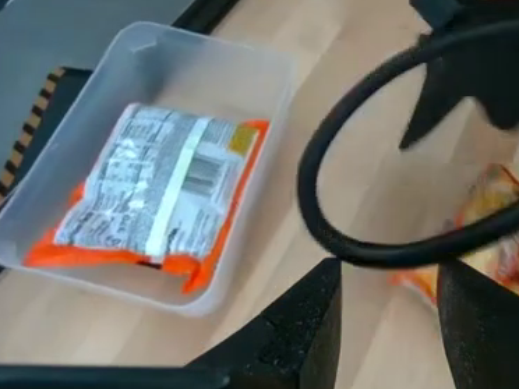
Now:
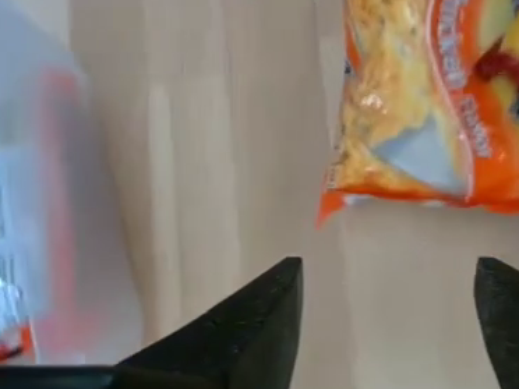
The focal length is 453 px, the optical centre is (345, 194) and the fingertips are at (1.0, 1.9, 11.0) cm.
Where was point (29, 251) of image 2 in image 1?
[219, 218]
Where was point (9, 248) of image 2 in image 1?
[209, 209]
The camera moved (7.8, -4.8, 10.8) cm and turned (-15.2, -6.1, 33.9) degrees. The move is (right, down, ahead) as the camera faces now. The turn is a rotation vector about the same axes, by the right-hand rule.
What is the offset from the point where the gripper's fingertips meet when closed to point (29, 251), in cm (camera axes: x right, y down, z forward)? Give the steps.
In image 1: (219, 218)
Lens distortion: small
Without the rotation = (219, 218) rotated by (15.2, 6.1, -33.9) degrees = (267, 156)
Disparity in x = 267 − 29 = 238 px
Pixels from centre = 267 − 345 = -78 px
Depth = (focal length × move right − pixels from centre × move ahead) / disparity = (453 × 7.8 − (-78) × 10.8) / 238 = (3533.4 − (-842.4)) / 238 = 4375.8 / 238 = 18.4 cm
Right of the camera ≈ -13.0 cm
Down from the camera ≈ 2.3 cm
From the fingertips = (right, down, depth) − fingertips = (-13.0, 2.3, 18.4) − (1.0, 1.9, 11.0) = (-14.0, 0.4, 7.4) cm
Between the fingers? no
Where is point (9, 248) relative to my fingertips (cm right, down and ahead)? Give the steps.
In image 1: (209, 209)
Lens distortion: small
Without the rotation = (209, 209) rotated by (15.2, 6.1, -33.9) degrees = (254, 154)
Disparity in x = 254 − 9 = 245 px
Pixels from centre = 254 − 345 = -91 px
Depth = (focal length × move right − pixels from centre × move ahead) / disparity = (453 × 7.8 − (-91) × 10.8) / 245 = (3533.4 − (-982.8)) / 245 = 4516.2 / 245 = 18.4 cm
Right of the camera ≈ -13.9 cm
Down from the camera ≈ 2.2 cm
From the fingertips = (right, down, depth) − fingertips = (-13.9, 2.2, 18.4) − (1.0, 1.9, 11.0) = (-14.9, 0.3, 7.4) cm
Between the fingers? no
